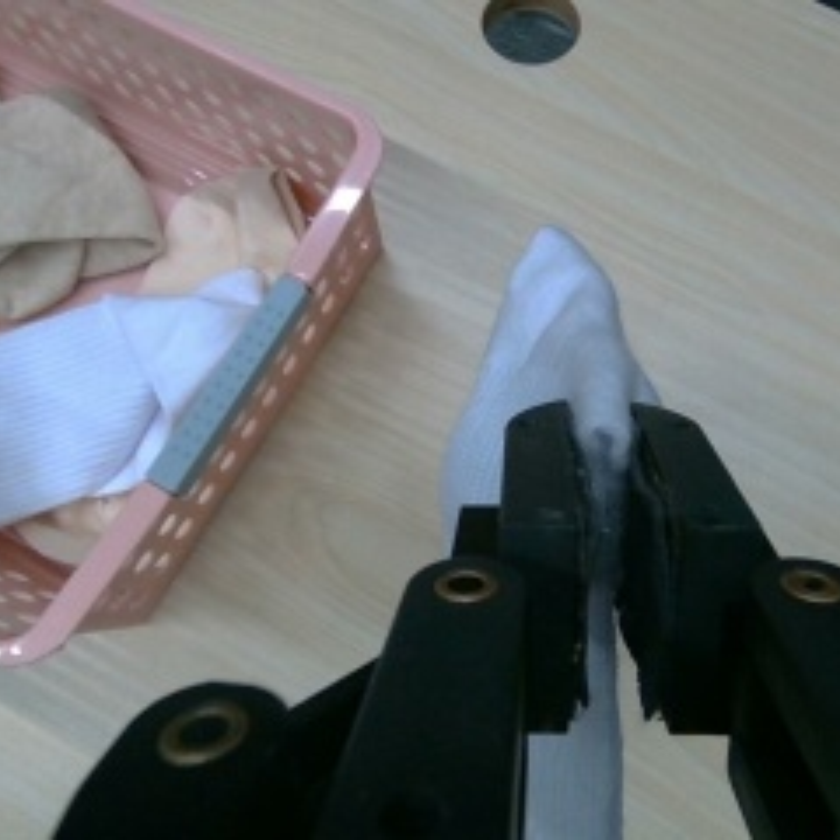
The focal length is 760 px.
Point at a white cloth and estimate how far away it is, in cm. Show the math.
Location: (15, 425)
Edges: (33, 325), (88, 495)
Size in the image = sqrt((88 - 33)^2 + (495 - 325)^2) = 179 px
True size: about 6.9 cm
Distance from the camera = focal length * true size / size in the image = 760 * 6.9 / 179 = 29.3 cm
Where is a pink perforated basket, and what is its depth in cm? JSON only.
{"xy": [204, 113], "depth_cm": 31.9}
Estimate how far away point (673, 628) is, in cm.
7.8
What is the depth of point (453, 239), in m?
0.349
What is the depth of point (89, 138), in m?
0.335
